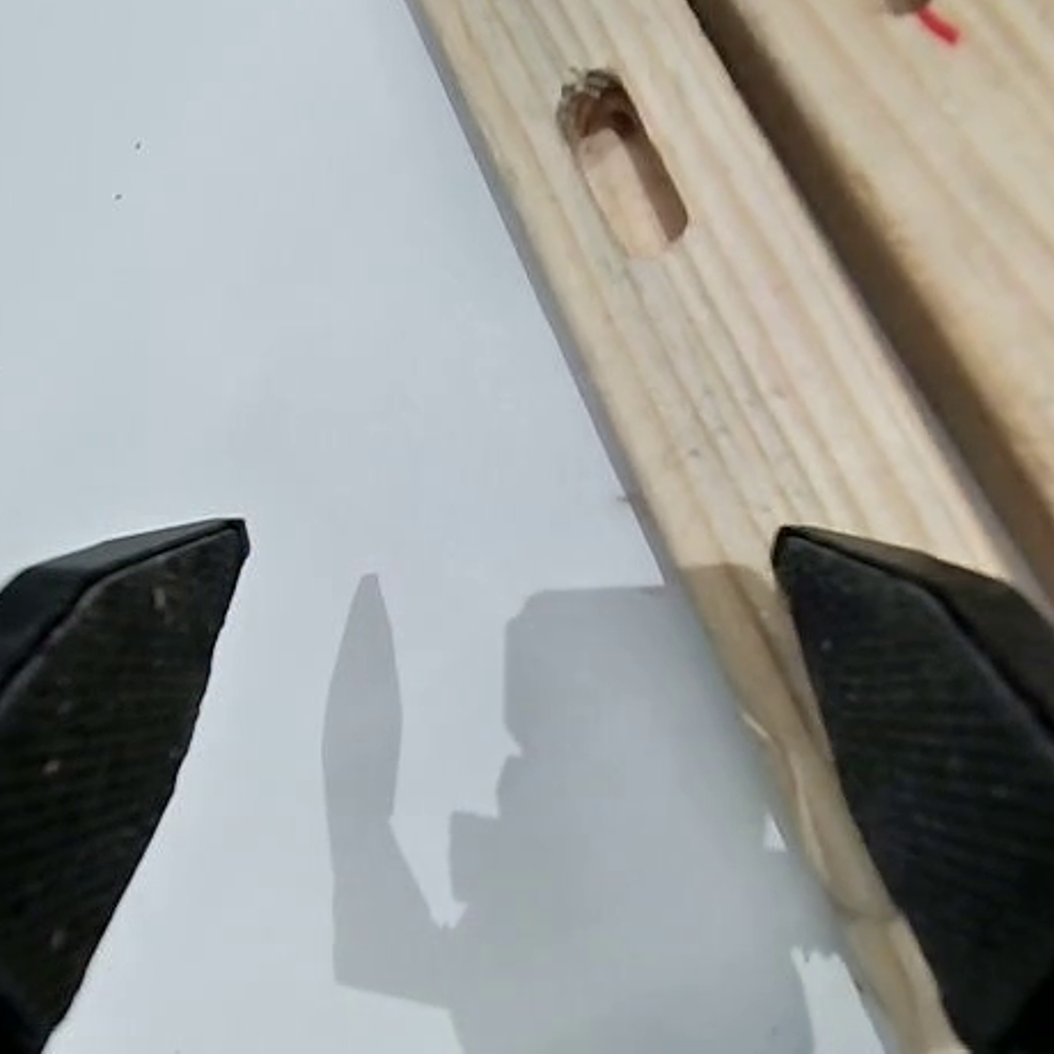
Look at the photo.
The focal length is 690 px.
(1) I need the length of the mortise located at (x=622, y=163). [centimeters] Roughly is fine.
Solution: ~3cm
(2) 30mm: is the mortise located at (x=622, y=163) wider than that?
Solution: no
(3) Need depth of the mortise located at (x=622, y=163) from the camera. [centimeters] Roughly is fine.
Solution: ~11cm
